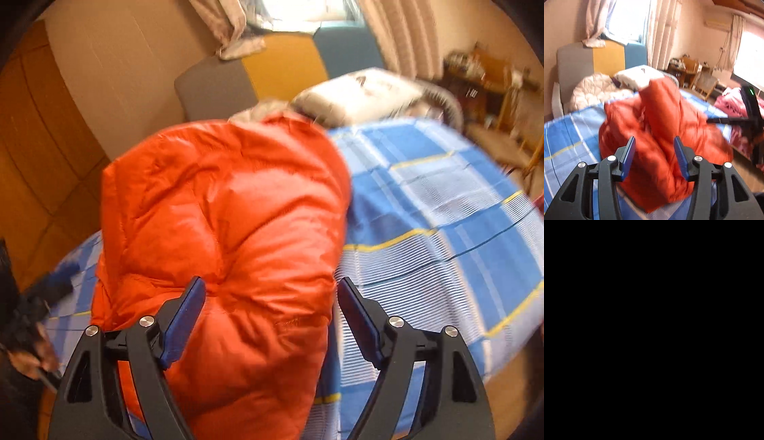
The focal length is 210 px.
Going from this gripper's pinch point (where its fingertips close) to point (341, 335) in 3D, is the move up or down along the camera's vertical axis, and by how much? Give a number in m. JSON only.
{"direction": "down", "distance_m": 0.066}

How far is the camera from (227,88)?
2.810ft

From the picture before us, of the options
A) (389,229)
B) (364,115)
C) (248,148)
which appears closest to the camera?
(248,148)

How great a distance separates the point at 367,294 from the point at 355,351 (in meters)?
0.063

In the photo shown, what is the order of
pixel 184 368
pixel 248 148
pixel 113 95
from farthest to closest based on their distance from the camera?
pixel 113 95, pixel 248 148, pixel 184 368

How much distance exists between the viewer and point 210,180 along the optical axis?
0.174 m

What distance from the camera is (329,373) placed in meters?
0.149

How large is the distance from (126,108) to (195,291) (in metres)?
1.677

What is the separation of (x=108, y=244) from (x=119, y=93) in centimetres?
159.6

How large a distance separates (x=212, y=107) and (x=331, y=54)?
2.187 feet

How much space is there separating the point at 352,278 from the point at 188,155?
208 mm

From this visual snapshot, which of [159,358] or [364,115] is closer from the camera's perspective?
[159,358]

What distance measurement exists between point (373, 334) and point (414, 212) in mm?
248

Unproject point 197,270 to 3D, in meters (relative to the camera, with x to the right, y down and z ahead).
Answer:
(-0.050, 0.029, 0.134)

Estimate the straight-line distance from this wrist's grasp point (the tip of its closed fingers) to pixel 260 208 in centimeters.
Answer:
5.8

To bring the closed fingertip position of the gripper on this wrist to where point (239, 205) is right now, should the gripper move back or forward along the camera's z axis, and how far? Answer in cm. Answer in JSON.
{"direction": "forward", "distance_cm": 2.8}

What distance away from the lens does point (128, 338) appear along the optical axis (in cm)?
5.5

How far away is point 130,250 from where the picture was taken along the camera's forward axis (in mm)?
142

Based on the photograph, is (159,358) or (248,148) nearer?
(159,358)

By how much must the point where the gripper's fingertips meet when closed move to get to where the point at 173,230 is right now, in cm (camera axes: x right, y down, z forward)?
(-7.4, -3.4, 1.5)

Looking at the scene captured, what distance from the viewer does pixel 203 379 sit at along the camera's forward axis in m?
0.098

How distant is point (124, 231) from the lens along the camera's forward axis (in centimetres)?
14.9

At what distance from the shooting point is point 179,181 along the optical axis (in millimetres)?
165

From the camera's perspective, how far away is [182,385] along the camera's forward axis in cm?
9.6

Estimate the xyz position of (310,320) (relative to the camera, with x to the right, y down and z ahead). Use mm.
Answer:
(24, 59, 123)

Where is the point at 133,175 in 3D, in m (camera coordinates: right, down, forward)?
(-0.125, -0.047, 0.158)

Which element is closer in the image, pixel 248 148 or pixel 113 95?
pixel 248 148
